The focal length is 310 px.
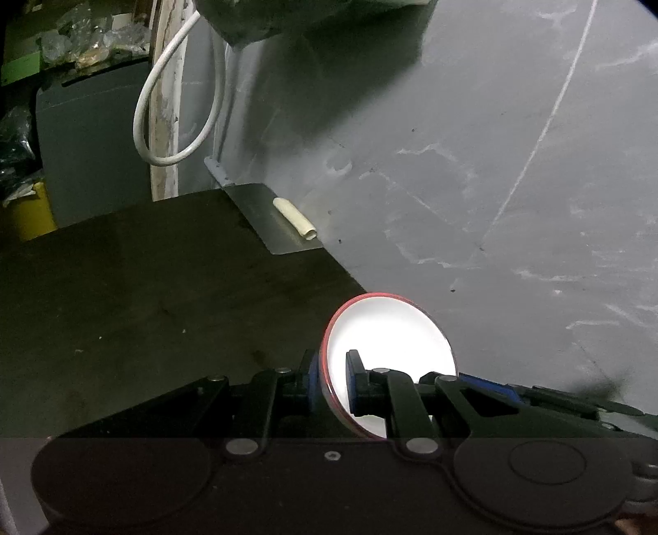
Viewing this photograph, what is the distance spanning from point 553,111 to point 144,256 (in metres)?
0.446

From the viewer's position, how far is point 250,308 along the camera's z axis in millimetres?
317

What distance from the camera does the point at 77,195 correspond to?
72.9 cm

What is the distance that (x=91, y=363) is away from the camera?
210mm

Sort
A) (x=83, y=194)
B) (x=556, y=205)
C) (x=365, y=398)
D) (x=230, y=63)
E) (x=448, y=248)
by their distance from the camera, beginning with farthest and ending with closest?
(x=83, y=194) → (x=230, y=63) → (x=448, y=248) → (x=556, y=205) → (x=365, y=398)

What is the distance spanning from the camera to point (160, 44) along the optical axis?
0.407m

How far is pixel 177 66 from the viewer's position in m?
0.448

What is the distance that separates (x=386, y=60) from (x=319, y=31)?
13.1 centimetres

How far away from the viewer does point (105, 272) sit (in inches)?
11.19

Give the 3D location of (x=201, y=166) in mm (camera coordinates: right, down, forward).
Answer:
(-305, -265, 632)

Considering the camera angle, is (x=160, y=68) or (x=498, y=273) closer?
(x=498, y=273)

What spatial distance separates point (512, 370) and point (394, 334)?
0.569ft

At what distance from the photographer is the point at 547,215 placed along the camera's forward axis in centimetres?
20.2

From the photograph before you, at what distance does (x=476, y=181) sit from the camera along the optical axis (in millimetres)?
243

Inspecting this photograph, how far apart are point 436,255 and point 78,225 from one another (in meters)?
0.471

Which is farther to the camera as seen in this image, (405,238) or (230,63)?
(230,63)

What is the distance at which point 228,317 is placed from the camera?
0.300 meters

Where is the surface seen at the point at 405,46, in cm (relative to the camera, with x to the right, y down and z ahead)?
(7.6, -24.0, 23.9)

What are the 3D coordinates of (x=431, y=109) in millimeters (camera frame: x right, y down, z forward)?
(96, -165, 251)

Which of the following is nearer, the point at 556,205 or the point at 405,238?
the point at 556,205

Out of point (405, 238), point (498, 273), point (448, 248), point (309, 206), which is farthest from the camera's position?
point (309, 206)

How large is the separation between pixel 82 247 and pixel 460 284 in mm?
454

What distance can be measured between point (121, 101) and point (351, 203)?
86.1 centimetres
